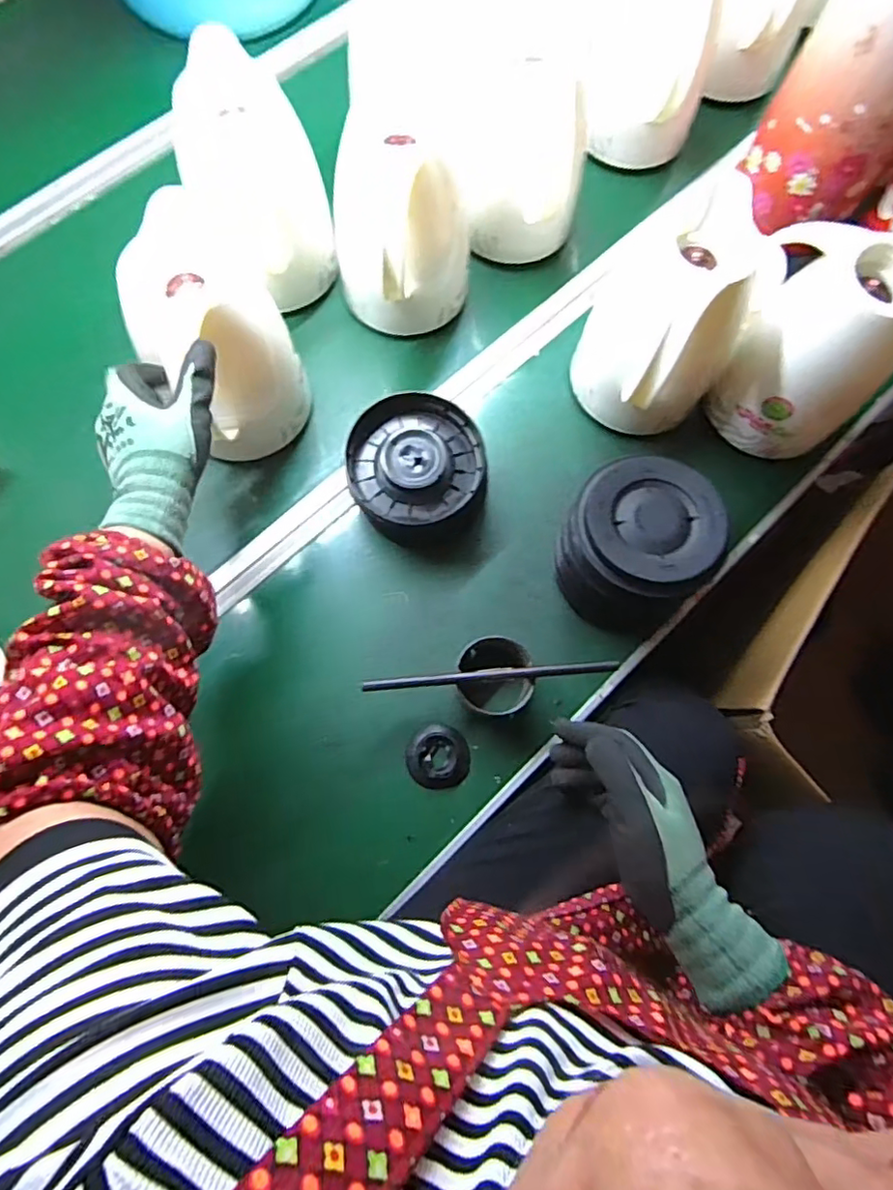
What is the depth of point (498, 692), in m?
0.53
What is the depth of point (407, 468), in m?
0.56
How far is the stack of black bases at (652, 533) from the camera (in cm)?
56.1
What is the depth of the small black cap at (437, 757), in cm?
55.9
